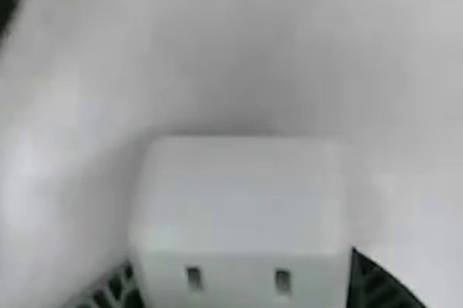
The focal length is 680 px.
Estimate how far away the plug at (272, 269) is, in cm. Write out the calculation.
Real size ≈ 3.0 cm
Endpoints: (135, 266), (349, 271)
Size in pixels = sqrt((349 - 135)^2 + (271 - 266)^2) = 214 px
Depth = focal length * real size / size in pixels = 680 * 3.0 / 214 = 9.5 cm
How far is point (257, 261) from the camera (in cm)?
9.3
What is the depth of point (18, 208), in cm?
11.4
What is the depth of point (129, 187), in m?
0.116
